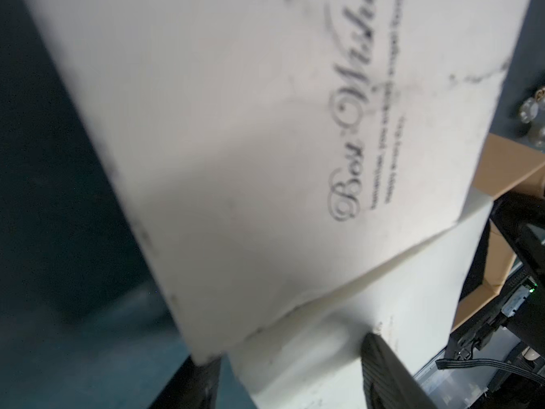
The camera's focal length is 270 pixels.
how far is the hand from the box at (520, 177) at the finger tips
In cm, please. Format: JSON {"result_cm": 13.4}
